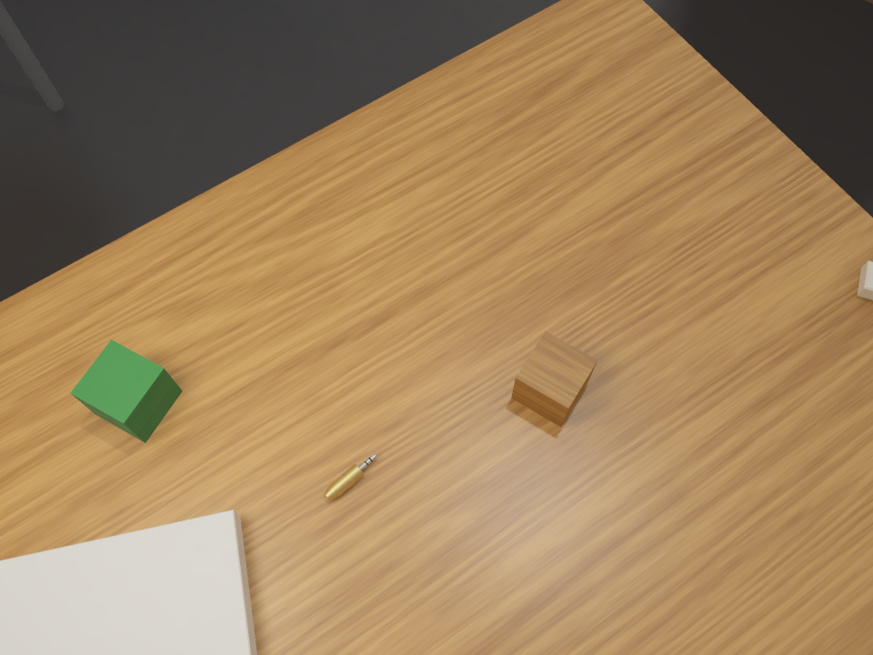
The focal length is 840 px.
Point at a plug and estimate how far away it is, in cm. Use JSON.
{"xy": [347, 478], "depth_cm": 53.8}
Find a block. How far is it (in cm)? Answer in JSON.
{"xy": [553, 378], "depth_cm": 53.4}
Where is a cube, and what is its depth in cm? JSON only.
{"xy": [127, 390], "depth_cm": 52.9}
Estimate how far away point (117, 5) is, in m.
1.639
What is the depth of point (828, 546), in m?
0.527
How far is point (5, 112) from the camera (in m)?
1.532
